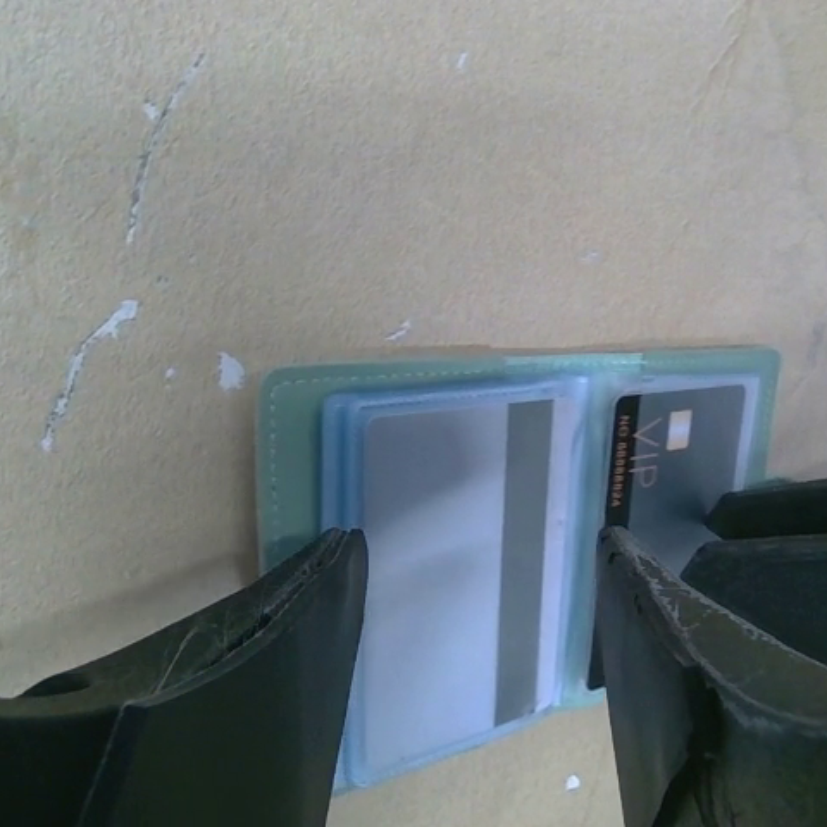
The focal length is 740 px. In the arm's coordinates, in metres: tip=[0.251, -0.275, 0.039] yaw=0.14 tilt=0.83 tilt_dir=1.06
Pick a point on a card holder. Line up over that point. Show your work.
Card holder: pixel (459, 455)
Spot straight below the gripper: (430, 515)
Offset right in the picture ≈ 0.007 m
Offset up in the picture ≈ 0.013 m
Picture right, in the arm's axes = (cos(yaw), sin(yaw)) = (cos(0.14), sin(0.14)) = (0.990, 0.140)
Picture up, in the arm's axes = (-sin(yaw), cos(yaw)) = (-0.140, 0.990)
Move = offset right × picture right + offset up × picture up = 0.007 × (0.990, 0.140) + 0.013 × (-0.140, 0.990) = (0.005, 0.014) m
Target = tip + move = (0.251, -0.275) + (0.005, 0.014) = (0.256, -0.261) m
Distance to move = √(0.005² + 0.014²) = 0.015 m
Lined up before the move (within 0.02 m)? 0.015 < 0.02, so yes
